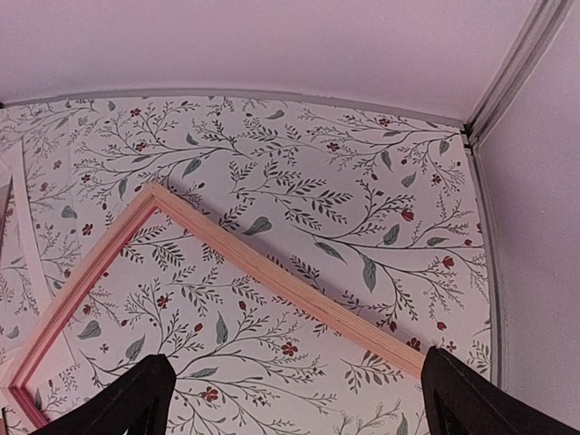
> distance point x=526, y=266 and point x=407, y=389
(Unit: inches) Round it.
9 inches
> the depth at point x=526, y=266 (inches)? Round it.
12 inches
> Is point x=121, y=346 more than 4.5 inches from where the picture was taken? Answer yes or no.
Yes
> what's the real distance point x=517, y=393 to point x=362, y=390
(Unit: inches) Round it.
8 inches
